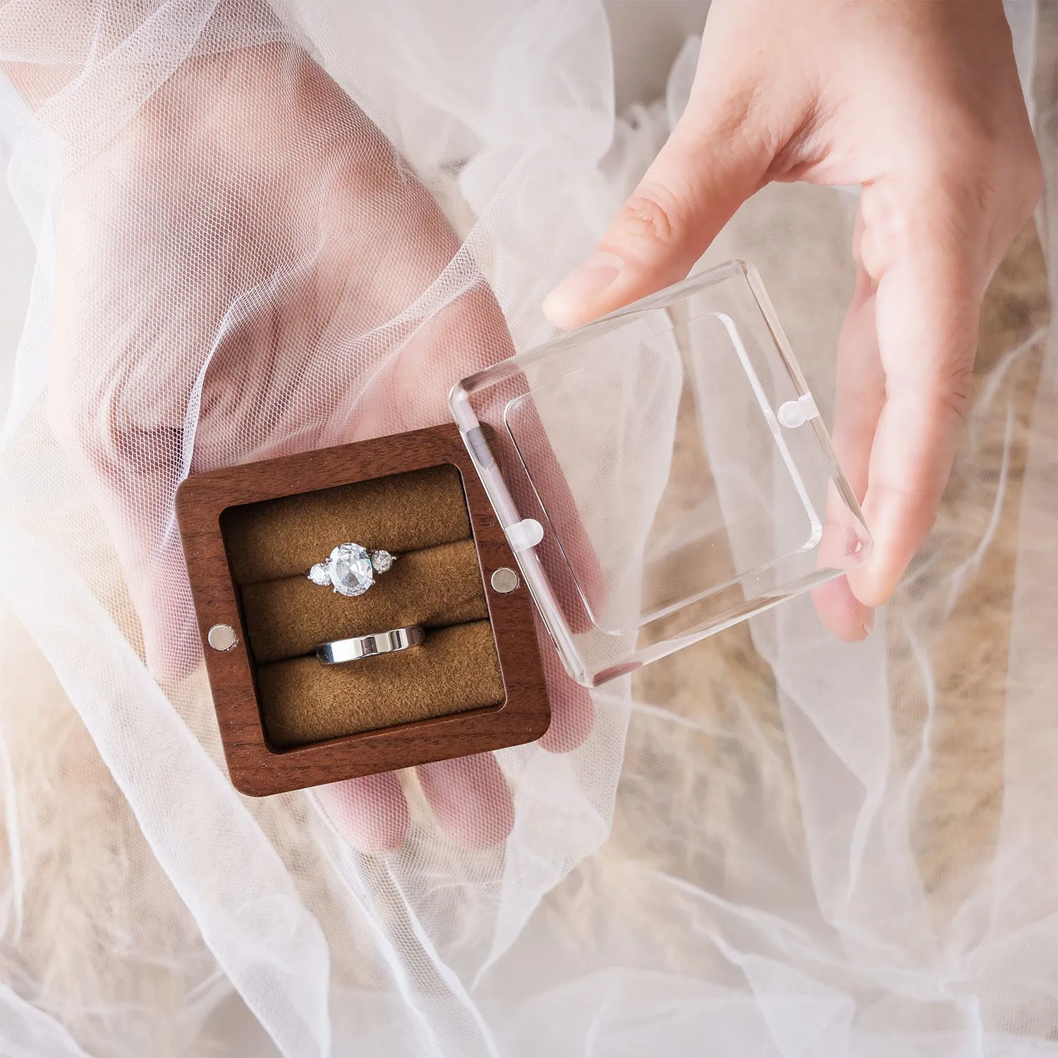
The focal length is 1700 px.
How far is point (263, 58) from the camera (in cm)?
29.8
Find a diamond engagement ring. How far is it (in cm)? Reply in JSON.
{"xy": [351, 568], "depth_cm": 28.5}
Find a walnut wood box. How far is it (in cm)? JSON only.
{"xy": [285, 597], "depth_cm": 29.0}
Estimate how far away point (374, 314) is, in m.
0.30
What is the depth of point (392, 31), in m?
0.31
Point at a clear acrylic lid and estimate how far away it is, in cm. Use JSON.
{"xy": [662, 474], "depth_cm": 30.0}
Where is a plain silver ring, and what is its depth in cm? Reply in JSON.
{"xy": [369, 645], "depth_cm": 28.5}
